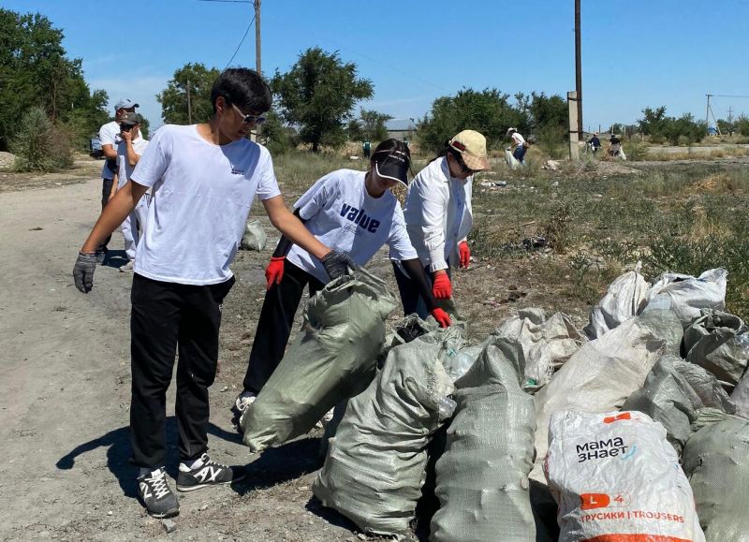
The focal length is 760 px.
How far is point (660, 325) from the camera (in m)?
3.678
